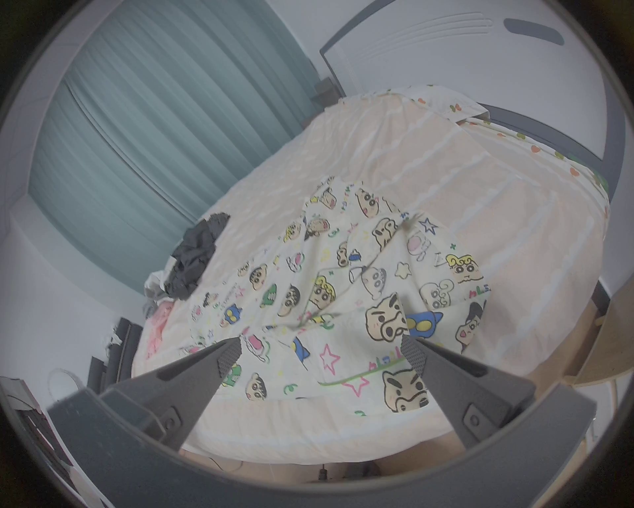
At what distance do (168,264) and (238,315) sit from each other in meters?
1.35

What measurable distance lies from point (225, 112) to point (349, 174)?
54.85 inches

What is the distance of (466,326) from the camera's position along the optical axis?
0.12 meters

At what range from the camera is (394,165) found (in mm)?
308

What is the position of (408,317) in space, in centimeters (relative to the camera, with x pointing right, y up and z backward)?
(9.2, -6.3, -15.3)

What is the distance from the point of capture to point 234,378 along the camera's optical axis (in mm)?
214

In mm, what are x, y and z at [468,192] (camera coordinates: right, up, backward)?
(234, 95, -201)

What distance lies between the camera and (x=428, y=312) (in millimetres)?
145

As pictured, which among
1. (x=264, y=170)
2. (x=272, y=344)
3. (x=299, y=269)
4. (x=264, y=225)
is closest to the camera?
(x=272, y=344)

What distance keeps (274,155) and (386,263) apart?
115.9cm

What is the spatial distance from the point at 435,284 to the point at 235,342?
0.20 m

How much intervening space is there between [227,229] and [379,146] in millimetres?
636

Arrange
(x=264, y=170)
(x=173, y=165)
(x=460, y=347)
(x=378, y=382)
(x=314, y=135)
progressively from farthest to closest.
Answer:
(x=173, y=165), (x=264, y=170), (x=314, y=135), (x=378, y=382), (x=460, y=347)

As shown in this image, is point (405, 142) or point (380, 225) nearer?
point (380, 225)

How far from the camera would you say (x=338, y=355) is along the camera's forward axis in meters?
0.15

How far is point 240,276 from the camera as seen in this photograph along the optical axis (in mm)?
389

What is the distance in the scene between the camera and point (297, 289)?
0.26 meters

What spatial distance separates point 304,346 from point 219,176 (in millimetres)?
1657

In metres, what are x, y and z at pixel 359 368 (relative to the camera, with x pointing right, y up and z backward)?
(0.039, -0.103, -0.134)

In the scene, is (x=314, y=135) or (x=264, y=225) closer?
(x=264, y=225)

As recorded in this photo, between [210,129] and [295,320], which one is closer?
[295,320]

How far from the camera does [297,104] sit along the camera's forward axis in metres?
1.19

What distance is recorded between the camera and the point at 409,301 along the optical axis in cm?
16.2
